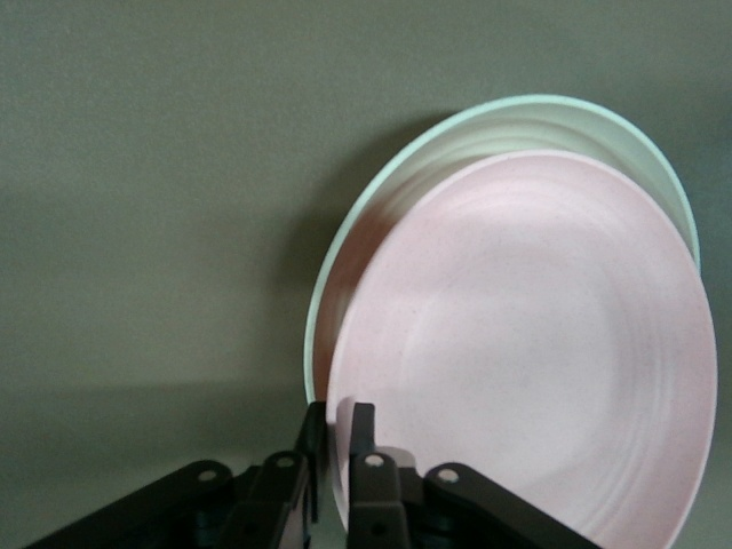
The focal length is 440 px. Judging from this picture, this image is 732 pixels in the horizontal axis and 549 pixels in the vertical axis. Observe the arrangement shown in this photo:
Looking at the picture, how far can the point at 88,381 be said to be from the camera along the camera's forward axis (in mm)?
157

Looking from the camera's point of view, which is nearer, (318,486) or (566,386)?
(318,486)

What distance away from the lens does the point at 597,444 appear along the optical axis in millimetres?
206

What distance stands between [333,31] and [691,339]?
7.86 inches

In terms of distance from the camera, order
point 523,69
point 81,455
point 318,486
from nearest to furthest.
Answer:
point 318,486 < point 81,455 < point 523,69

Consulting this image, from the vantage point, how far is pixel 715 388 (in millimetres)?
195

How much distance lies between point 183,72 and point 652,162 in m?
0.201

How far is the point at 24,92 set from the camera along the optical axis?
0.443 feet

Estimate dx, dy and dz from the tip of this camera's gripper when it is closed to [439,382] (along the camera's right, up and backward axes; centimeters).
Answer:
(3.9, 2.0, -1.9)

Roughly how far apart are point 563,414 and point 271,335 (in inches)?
5.41

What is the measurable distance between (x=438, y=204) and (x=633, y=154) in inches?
4.16

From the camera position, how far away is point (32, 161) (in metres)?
0.139

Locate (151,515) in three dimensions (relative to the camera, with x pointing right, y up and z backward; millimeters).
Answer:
(-48, -52, -97)

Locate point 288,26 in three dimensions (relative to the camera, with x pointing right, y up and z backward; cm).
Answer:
(-2.8, 8.9, -15.5)

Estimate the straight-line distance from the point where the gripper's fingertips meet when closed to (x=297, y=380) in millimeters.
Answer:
34

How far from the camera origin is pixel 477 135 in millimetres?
177

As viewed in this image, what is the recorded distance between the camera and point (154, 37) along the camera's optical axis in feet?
0.469

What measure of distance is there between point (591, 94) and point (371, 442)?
18.1cm

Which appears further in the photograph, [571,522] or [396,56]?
[571,522]

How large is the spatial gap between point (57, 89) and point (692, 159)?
28.0 centimetres

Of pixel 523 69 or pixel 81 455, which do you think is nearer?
pixel 81 455

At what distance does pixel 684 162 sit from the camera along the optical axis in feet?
0.743

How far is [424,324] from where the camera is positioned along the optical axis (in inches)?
6.98

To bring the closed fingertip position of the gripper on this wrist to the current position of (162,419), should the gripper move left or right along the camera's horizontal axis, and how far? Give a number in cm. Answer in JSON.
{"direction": "left", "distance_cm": 6.8}

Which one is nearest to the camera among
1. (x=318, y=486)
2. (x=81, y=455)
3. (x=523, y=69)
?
(x=318, y=486)

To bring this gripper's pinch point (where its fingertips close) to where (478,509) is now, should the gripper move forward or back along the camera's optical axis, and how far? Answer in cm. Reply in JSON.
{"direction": "back", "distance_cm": 6.6}

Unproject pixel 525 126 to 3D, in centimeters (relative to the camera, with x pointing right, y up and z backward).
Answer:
(6.5, 6.3, -18.3)
